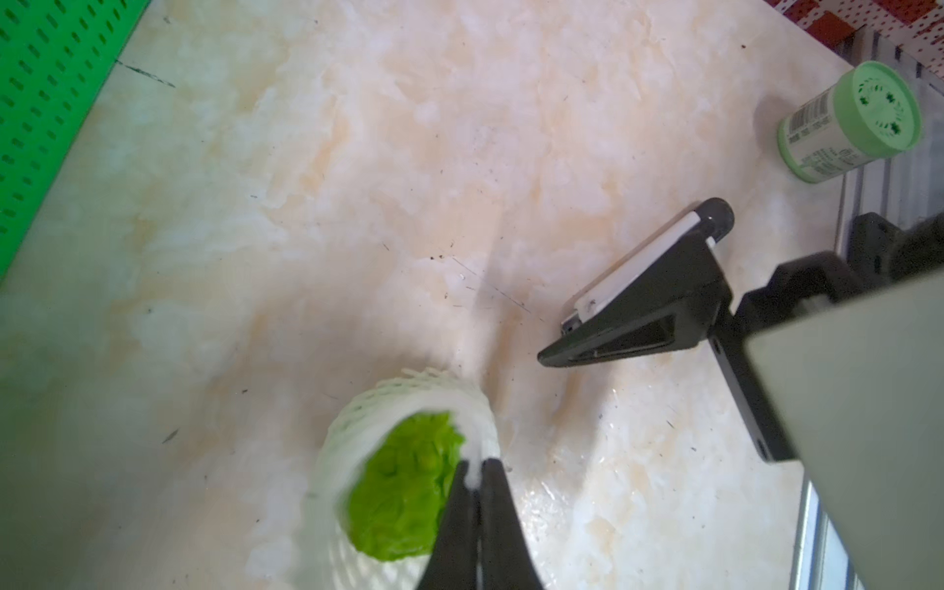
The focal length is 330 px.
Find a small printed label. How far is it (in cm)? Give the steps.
Location: (821, 148)
Edges: (803, 106), (841, 173)
Size in pixels = sqrt((841 - 803)^2 + (173 - 106)^2) = 77 px
Actual size: about 5.8 cm
Distance = focal length * actual size / size in pixels = 330 * 5.8 / 77 = 24.9 cm
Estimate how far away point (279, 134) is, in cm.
19.2
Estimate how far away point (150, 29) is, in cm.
18.6
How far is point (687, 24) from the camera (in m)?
0.283
